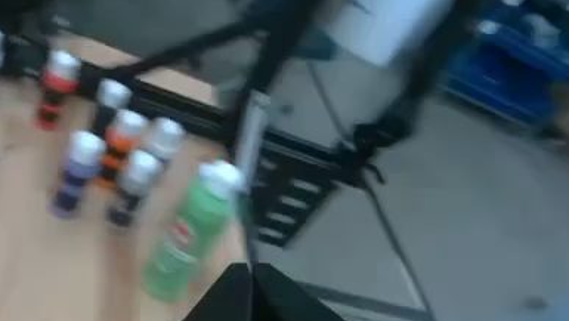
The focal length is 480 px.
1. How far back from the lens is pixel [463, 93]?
5.17 metres
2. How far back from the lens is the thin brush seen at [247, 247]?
0.62 metres
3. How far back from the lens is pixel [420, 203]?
3.16 metres
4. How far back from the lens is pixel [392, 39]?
4.64 metres
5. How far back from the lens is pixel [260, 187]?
0.85 metres
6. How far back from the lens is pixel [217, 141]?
0.78 metres
